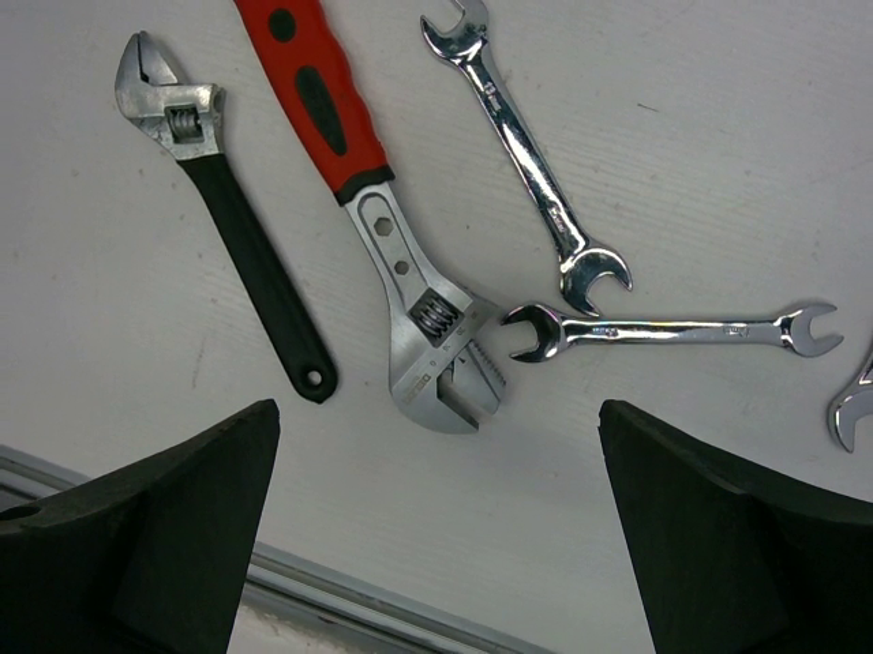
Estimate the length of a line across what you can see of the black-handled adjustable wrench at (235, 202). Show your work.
Real span ≈ 17.1 cm
Endpoints: (131, 37), (330, 353)
Span in pixels = √((330 - 131)² + (353 - 37)²) = 373 px
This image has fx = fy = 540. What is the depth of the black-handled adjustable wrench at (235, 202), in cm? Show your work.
Distance = focal length × real span / span in pixels = 540 × 17.1 / 373 = 24.8 cm
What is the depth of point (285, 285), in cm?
25.8
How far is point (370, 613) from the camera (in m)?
0.293
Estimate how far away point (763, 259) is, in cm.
23.5
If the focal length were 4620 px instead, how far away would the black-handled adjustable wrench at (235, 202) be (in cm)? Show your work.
Distance = focal length × real span / span in pixels = 4620 × 17.1 / 373 = 211.8 cm
